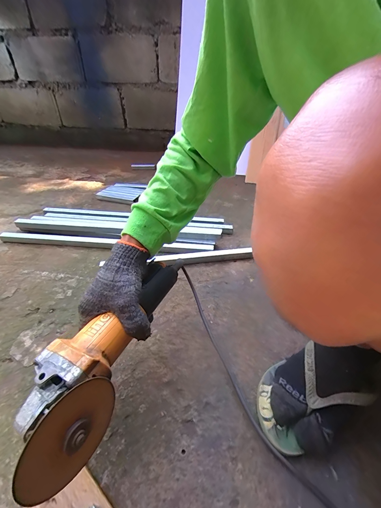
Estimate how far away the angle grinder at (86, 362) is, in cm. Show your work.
Endpoints: (151, 263), (39, 504)
Real span ~ 34.3 cm
Apparent span = sqrt((151 - 39)**2 + (504 - 263)**2) = 266 px
Focal length ~ 240 px
Distance = focal length * real span / apparent span = 240 * 34.3 / 266 = 30.9 cm
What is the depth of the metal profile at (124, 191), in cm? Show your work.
Endpoints: (95, 196), (146, 185)
Real span ~ 21.5 cm
Apparent span = sqrt((146 - 95)**2 + (196 - 185)**2) = 52 px
Distance = focal length * real span / apparent span = 240 * 21.5 / 52 = 99.2 cm
